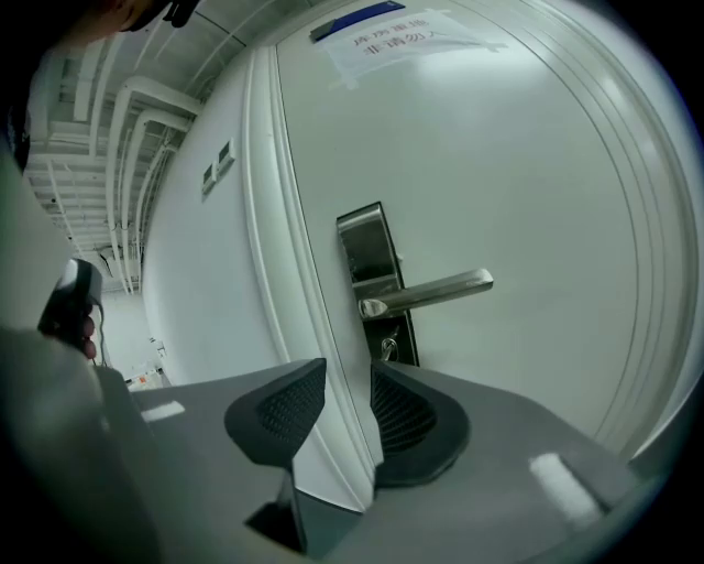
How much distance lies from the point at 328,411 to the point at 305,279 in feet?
0.87

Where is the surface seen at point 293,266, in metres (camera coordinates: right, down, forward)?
(-0.100, -0.023, 0.274)

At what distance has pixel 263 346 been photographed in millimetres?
340

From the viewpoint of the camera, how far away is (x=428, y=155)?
7.17 inches

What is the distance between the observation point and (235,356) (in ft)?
1.32

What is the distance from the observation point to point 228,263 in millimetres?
364

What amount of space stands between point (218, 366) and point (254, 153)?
2.245 ft

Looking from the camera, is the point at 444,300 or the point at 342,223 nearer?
the point at 444,300

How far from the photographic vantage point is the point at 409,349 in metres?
0.21

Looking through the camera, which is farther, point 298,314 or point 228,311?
point 228,311

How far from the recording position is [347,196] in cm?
23.4

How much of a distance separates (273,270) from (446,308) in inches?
10.96

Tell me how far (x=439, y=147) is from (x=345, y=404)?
45.0 cm

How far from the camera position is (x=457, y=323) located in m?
0.19

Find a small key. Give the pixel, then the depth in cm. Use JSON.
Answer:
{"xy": [387, 349], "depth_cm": 22.3}

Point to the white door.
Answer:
[528, 166]

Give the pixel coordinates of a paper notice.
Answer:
(413, 39)

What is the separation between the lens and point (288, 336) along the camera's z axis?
11.02 inches

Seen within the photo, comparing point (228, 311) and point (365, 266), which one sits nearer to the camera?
point (365, 266)

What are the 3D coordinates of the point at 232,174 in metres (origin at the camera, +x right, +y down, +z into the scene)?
(-0.312, -0.275, 0.338)

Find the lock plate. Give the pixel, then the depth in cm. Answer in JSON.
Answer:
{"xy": [376, 277], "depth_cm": 21.9}
